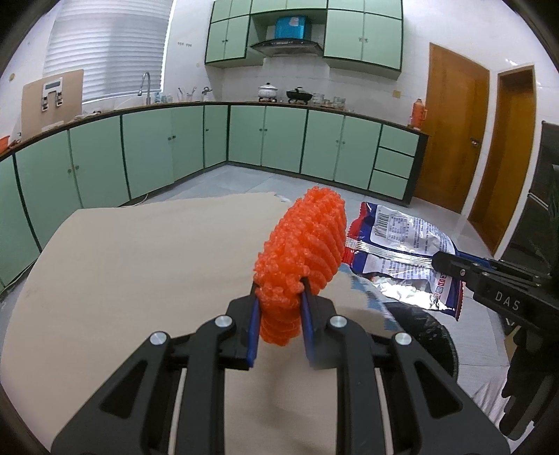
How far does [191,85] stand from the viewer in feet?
6.76

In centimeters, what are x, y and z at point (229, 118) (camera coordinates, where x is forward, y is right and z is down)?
(223.7, -61.2, -129.9)

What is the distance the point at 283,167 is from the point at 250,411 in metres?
2.31

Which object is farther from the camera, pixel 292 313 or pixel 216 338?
pixel 292 313

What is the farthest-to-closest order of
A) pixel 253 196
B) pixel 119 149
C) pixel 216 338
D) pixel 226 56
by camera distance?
pixel 226 56 > pixel 119 149 > pixel 253 196 > pixel 216 338

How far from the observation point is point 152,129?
1357 mm

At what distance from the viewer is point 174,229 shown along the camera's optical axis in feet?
1.13

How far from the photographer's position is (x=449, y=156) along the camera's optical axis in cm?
191.3

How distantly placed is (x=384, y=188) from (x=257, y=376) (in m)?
2.14

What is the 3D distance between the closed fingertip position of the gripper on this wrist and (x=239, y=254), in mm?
184

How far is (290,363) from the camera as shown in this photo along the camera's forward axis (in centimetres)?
17.6

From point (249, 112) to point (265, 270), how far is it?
95.67 inches

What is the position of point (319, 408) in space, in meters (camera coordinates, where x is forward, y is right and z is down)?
(0.136, 0.033, 0.156)

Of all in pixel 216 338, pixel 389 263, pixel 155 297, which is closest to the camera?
pixel 216 338

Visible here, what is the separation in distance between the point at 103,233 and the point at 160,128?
1550 millimetres

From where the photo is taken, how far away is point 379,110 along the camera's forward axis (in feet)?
6.72

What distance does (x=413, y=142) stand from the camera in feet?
5.33

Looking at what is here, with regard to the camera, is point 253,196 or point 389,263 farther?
point 253,196

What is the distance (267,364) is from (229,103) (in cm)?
259.5

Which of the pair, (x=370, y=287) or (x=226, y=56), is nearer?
(x=370, y=287)

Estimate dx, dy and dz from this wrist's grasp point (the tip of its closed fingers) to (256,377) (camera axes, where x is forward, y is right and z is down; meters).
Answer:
(0.029, -0.022, 0.099)

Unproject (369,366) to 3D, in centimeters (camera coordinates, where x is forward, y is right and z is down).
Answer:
(5.3, 2.8, 4.3)

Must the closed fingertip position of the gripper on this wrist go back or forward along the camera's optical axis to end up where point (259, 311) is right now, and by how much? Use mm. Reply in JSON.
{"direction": "back", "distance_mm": 35}

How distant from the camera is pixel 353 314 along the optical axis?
229 millimetres

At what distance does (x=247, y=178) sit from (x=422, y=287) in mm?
2140

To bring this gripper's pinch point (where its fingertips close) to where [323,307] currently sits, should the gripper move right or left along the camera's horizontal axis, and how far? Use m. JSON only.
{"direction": "right", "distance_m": 0.019}

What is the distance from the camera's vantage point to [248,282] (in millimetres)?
261
